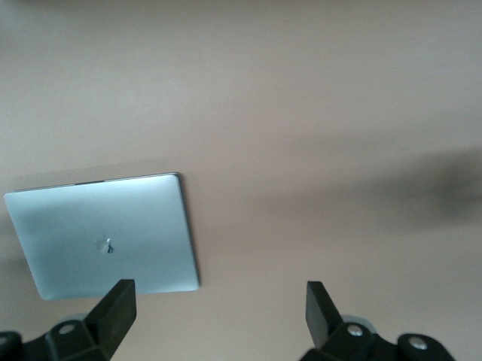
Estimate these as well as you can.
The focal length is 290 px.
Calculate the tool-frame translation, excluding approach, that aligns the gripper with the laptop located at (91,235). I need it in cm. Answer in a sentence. The alignment correction needed for the laptop located at (91,235) in gripper coordinates is 24.7 centimetres left and 7.1 centimetres down.
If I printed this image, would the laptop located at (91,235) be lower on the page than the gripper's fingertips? No.
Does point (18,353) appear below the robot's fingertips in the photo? Yes.
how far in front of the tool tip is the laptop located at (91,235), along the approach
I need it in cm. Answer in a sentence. The laptop located at (91,235) lies ahead of the gripper tips, along the gripper axis, by 33.2 centimetres.
